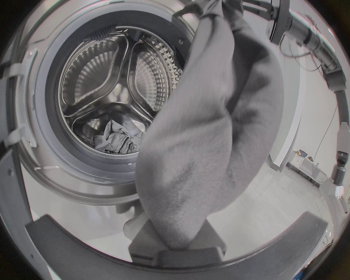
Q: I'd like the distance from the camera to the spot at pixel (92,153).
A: About 16.9 centimetres.
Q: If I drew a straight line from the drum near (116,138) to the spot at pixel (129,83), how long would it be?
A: About 23.0 centimetres.
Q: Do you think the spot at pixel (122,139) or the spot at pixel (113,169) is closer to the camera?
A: The spot at pixel (113,169).
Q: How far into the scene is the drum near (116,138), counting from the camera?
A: About 26.4 centimetres.
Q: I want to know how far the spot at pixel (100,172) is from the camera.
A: About 13.9 centimetres.
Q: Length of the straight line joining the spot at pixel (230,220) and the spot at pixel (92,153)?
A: About 69.1 centimetres.
